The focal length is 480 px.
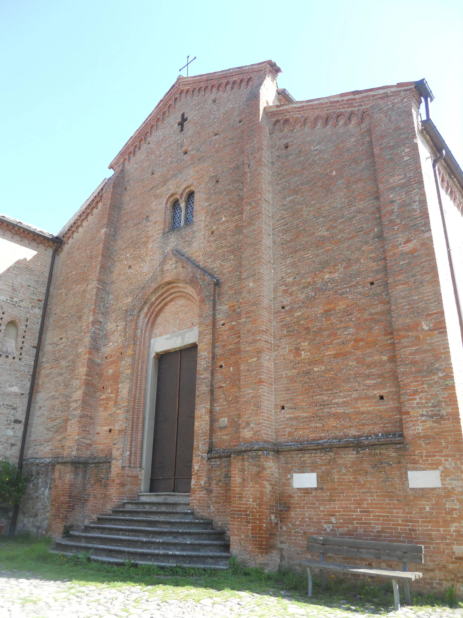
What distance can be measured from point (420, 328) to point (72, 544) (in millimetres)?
7805

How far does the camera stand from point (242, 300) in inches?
384

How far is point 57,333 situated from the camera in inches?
584

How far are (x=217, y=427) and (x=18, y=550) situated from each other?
5.22 meters

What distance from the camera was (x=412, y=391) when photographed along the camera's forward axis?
7227 millimetres

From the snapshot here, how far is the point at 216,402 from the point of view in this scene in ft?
31.8

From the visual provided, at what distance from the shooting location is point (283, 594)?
21.5 ft

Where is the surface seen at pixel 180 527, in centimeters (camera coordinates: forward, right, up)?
(872, -92, -395)

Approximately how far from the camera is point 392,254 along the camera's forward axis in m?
8.21

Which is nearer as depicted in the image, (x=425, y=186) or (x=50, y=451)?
(x=425, y=186)

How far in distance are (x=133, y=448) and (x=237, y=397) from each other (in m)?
3.34

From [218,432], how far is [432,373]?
4.23 metres

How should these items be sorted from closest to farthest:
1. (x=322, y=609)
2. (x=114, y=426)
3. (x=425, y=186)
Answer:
1. (x=322, y=609)
2. (x=425, y=186)
3. (x=114, y=426)

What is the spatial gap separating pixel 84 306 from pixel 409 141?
9.60 m

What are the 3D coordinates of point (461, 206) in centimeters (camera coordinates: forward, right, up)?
(1202, 575, 254)

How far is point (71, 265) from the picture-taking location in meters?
15.8

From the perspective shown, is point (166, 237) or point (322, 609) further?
point (166, 237)

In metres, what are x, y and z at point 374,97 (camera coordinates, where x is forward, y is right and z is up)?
(9.59, 2.86, 4.21)

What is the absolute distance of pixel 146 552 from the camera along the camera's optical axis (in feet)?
26.0

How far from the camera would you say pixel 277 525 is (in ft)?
26.2

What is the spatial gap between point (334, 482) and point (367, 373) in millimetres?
1814

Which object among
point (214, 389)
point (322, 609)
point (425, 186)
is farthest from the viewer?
point (214, 389)

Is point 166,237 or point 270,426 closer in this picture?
point 270,426
